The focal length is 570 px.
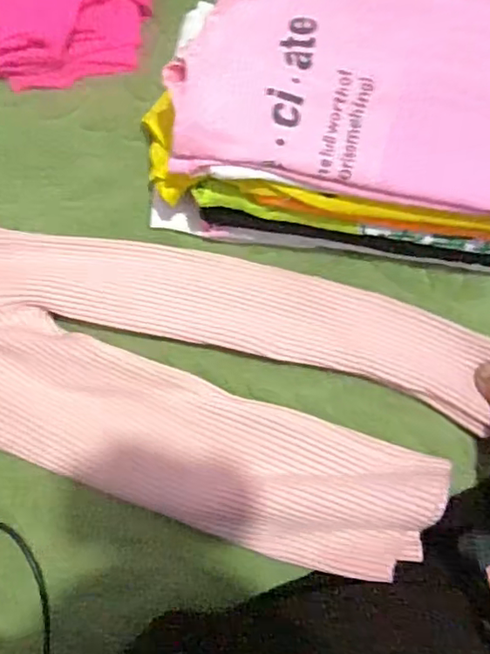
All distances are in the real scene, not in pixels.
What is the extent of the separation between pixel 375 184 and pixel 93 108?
0.915 ft

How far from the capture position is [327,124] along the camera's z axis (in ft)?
1.365

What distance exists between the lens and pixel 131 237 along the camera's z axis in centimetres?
49.7

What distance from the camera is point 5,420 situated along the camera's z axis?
43.6cm

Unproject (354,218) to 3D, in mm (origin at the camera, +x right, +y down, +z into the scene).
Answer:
(74, -74, 446)

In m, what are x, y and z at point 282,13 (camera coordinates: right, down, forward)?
(0.020, -0.217, 0.442)

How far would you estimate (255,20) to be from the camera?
44.0 centimetres

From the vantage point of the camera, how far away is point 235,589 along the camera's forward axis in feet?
1.459

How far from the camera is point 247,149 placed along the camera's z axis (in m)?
0.397

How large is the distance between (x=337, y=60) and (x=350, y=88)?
0.90 inches

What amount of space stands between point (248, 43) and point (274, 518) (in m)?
0.344

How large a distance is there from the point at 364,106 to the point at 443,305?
0.175 m

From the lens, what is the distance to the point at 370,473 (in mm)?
437

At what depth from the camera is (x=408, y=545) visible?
1.363 feet

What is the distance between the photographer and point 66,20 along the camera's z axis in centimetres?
51.7

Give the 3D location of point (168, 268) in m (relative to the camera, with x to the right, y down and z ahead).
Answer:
(-0.067, -0.043, 0.465)
